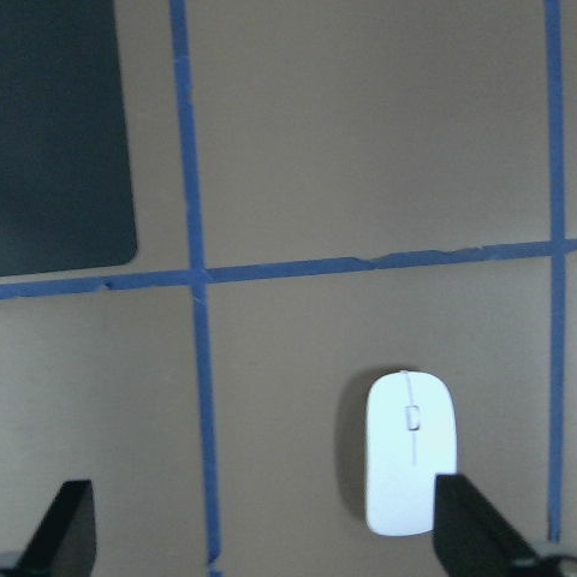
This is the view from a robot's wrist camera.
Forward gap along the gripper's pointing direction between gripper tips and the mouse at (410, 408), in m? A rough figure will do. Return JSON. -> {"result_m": 0.21}
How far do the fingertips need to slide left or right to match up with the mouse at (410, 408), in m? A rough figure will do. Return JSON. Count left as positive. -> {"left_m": -0.11}
